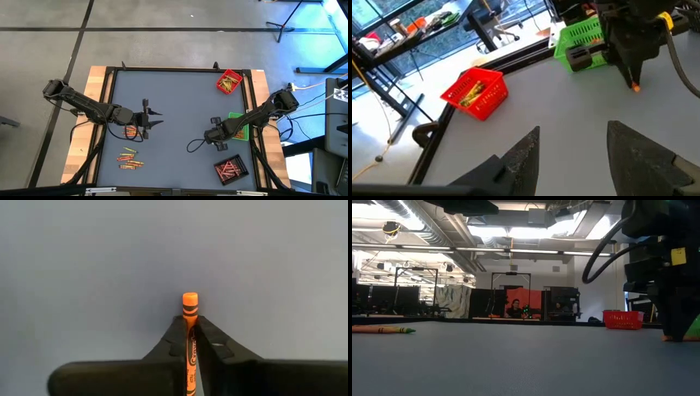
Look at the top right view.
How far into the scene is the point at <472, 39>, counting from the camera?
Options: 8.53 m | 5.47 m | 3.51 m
3.51 m
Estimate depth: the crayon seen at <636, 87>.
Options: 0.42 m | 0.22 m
0.42 m
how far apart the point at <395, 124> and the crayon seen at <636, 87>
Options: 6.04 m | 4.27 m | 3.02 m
3.02 m
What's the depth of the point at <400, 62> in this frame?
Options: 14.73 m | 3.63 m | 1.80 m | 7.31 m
3.63 m
